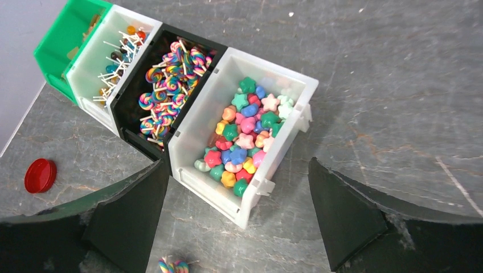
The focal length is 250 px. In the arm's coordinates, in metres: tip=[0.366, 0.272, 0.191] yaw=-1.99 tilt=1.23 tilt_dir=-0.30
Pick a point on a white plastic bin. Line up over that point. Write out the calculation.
White plastic bin: pixel (282, 82)
Where the gripper would land: (282, 193)
Error right in the image: about 0.017 m
Error up in the image: about 0.120 m
Image right, in the arm's axes = (cos(yaw), sin(yaw)) = (cos(-1.99), sin(-1.99)) = (-0.407, -0.913)
Image up, in the arm's axes = (-sin(yaw), cos(yaw)) = (0.913, -0.407)
Move = error right * image right + error up * image up = 0.017 * (-0.407, -0.913) + 0.120 * (0.913, -0.407) = (0.103, -0.064) m
Target = tip + move = (0.366, 0.272) + (0.103, -0.064) = (0.469, 0.208) m
Length of the move = sqrt(0.103^2 + (-0.064)^2) = 0.121 m
Lined up before the move (within 0.02 m)? 0.121 >= 0.02, so no
